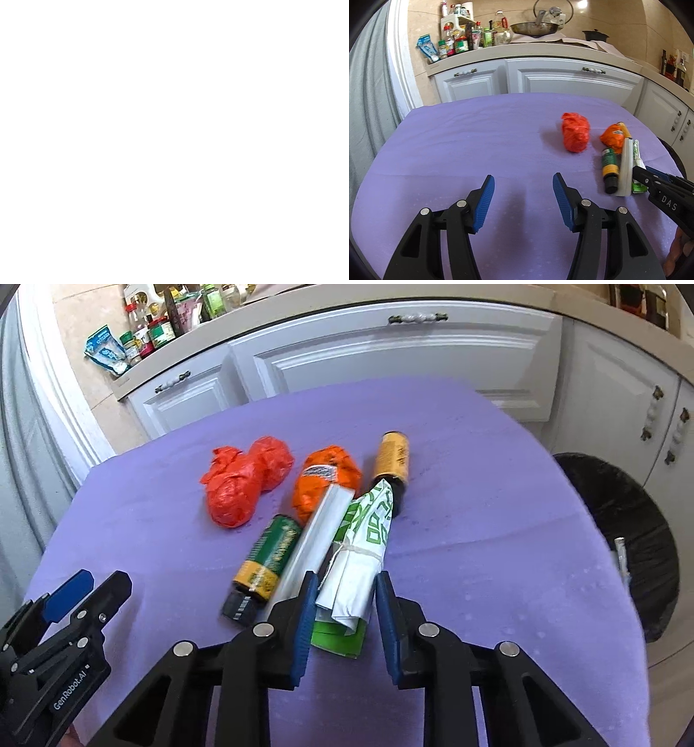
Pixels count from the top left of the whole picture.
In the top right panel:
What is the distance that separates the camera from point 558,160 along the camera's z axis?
0.183 m

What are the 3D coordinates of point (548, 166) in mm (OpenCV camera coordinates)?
(35, 31, 176)

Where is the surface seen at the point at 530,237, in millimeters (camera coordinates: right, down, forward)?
(7, 92, 108)

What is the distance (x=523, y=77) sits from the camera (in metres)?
0.508

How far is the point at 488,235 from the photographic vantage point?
10.9 cm

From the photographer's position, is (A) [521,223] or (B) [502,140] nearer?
(A) [521,223]

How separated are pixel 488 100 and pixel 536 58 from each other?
0.943ft

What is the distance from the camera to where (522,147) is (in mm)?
208

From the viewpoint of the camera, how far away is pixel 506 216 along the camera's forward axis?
12.8 centimetres

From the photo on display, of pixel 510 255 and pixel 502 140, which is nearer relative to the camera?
pixel 510 255

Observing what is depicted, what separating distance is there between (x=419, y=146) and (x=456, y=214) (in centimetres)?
24.5

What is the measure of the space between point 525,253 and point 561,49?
0.639 metres

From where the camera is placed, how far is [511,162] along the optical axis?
0.609 feet

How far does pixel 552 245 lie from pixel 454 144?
8.74 inches

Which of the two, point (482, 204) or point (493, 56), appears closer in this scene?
point (482, 204)

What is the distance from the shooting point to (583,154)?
0.188m

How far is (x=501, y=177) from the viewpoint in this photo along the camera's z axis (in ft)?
0.546
